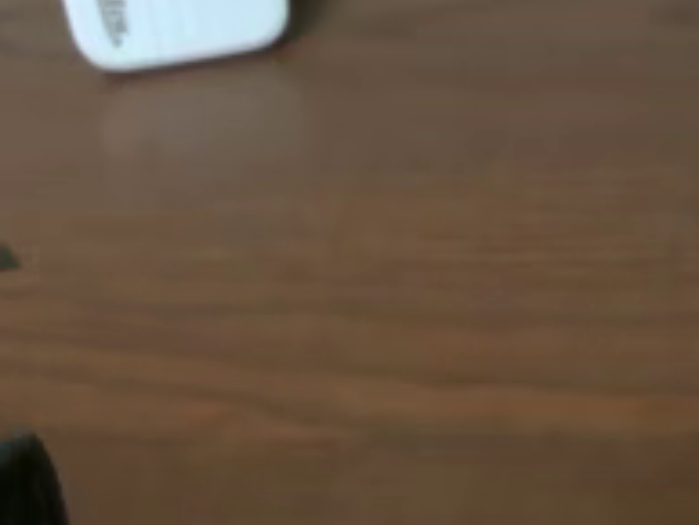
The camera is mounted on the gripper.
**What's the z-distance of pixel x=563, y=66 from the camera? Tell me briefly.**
Roughly 0.476 m from the viewpoint.

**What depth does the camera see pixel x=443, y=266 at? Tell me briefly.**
About 0.387 m.

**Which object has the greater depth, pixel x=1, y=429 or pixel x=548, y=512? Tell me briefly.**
It's pixel x=1, y=429.

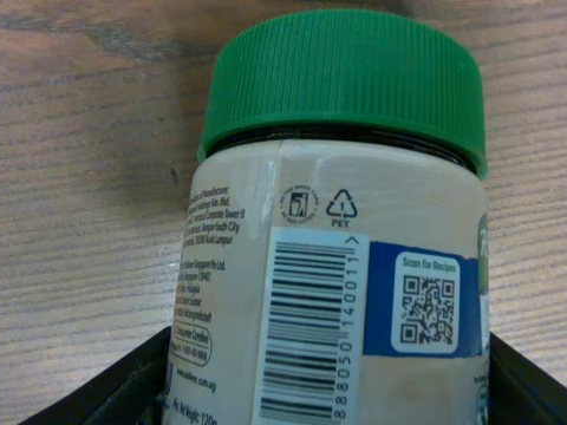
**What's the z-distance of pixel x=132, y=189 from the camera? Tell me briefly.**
Roughly 0.132 m from the viewpoint.

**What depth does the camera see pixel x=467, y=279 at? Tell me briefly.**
About 0.060 m.

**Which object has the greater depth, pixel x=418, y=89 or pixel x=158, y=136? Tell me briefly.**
It's pixel x=158, y=136.

